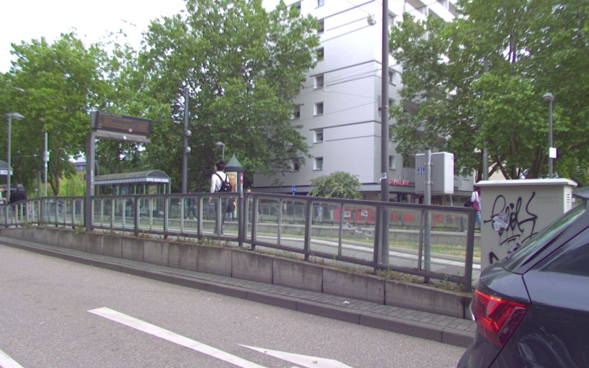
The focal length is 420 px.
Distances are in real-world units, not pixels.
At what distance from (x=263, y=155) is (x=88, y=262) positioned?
29.5 meters

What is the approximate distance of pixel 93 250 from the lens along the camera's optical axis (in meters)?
10.9

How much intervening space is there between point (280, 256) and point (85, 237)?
702 centimetres

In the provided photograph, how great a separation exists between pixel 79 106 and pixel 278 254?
40782mm

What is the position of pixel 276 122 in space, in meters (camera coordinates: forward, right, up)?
(38.13, -1.59, 5.36)

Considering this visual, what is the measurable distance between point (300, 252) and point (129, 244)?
4992mm

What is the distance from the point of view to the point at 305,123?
44.9 metres

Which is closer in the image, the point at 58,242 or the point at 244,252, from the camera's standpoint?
the point at 244,252

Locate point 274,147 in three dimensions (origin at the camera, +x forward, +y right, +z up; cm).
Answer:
(3975, -182, 332)

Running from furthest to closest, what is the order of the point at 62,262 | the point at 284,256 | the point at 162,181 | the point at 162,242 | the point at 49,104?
the point at 49,104, the point at 162,181, the point at 62,262, the point at 162,242, the point at 284,256

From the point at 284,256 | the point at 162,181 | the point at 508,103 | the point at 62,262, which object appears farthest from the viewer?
the point at 162,181

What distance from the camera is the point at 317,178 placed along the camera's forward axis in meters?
35.7

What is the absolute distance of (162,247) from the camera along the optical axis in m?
8.66

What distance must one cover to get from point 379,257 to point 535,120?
2345 centimetres

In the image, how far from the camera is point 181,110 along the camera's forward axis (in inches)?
1763

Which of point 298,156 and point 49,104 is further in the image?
point 298,156

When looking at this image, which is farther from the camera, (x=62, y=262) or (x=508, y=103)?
(x=508, y=103)

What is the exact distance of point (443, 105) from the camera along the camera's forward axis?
33.0 m

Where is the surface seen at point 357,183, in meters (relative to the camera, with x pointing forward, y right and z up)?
(34.03, 5.03, 0.03)

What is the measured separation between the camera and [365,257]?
6.38m

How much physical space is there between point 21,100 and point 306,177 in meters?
35.2

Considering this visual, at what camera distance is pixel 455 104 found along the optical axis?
3324 cm

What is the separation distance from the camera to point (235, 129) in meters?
41.9
